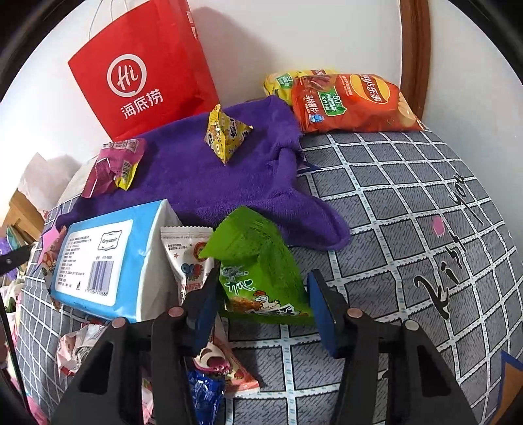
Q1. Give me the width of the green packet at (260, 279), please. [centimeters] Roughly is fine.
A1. approximately 4 centimeters

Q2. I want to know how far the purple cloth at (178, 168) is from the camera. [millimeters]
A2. approximately 244 millimeters

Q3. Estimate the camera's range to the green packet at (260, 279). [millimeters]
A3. approximately 94 millimeters

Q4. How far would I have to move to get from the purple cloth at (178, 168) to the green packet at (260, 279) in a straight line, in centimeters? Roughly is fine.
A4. approximately 21 centimeters

